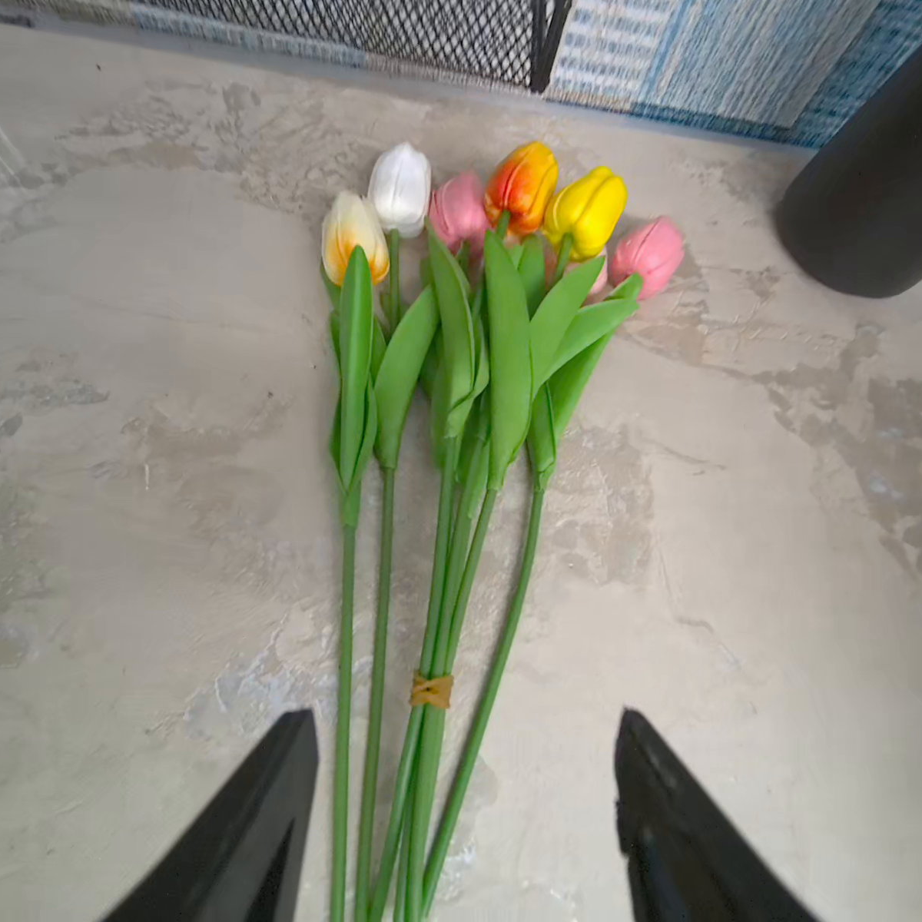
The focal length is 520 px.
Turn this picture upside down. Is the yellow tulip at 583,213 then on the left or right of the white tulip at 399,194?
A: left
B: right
A
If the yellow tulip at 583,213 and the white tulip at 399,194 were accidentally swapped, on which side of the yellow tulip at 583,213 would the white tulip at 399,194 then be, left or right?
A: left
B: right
B
